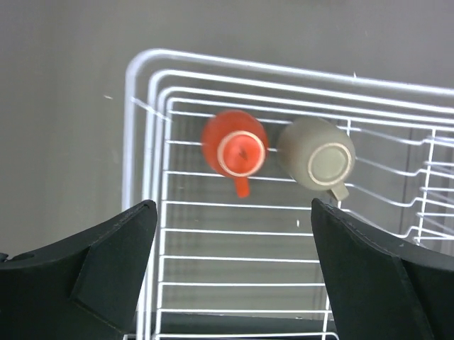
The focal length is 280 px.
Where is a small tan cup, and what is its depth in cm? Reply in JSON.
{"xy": [316, 151], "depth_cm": 23.5}
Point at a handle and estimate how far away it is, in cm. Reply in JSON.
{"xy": [242, 182], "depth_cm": 25.0}
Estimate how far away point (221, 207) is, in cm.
30.9
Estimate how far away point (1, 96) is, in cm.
26.5
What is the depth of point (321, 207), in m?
0.130
